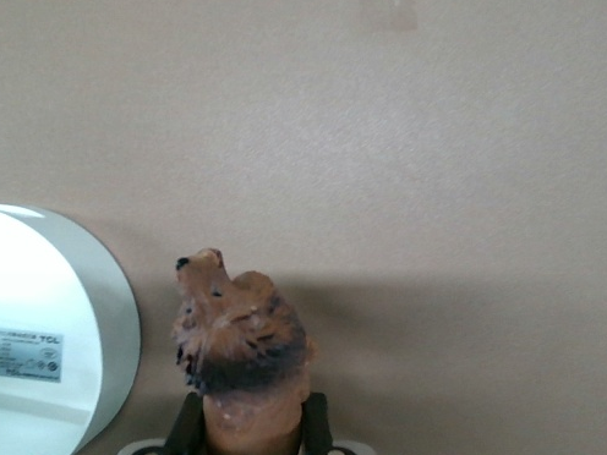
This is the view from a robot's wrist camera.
Which is nearest the camera out of the spot at [296, 138] and the spot at [203, 335]?
Answer:
The spot at [203, 335].
